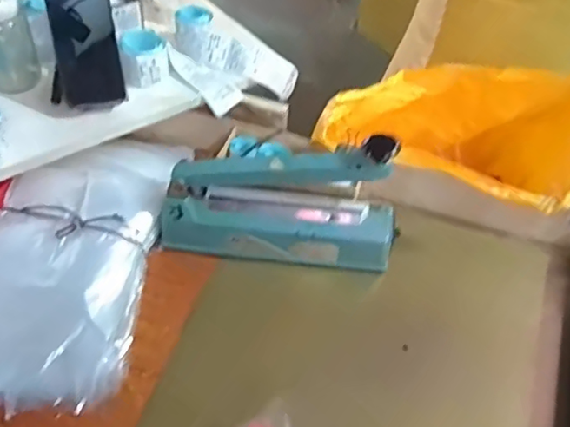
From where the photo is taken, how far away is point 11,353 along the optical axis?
0.629 meters

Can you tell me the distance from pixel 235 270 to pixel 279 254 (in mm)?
62

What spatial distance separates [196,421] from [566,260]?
0.550 m

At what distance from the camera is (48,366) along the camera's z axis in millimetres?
624

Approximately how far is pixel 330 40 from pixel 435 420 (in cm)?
207.4

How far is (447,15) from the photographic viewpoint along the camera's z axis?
111.3 centimetres

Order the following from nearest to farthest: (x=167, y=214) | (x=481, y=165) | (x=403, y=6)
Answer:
1. (x=167, y=214)
2. (x=481, y=165)
3. (x=403, y=6)

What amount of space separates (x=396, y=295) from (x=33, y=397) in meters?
0.439

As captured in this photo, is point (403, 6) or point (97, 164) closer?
point (97, 164)

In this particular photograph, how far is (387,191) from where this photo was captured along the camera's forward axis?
836 mm

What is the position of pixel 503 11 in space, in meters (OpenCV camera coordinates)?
(0.424, -0.392, 1.097)

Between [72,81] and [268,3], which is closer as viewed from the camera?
[72,81]

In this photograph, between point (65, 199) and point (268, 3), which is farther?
point (268, 3)

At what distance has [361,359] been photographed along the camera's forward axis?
2.286 feet

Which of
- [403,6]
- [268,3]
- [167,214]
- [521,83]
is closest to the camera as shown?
[167,214]

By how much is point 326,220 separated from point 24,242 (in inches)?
14.69

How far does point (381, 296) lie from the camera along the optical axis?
28.48 inches

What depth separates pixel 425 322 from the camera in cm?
69.3

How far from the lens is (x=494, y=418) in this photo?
0.622 metres

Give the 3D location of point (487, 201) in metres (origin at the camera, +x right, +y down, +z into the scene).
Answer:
(0.294, -0.017, 0.824)

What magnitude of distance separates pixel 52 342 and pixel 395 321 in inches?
15.88

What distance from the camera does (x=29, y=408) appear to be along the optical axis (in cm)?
61.0

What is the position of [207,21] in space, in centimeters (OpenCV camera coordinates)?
(-11.6, -28.7, 84.2)
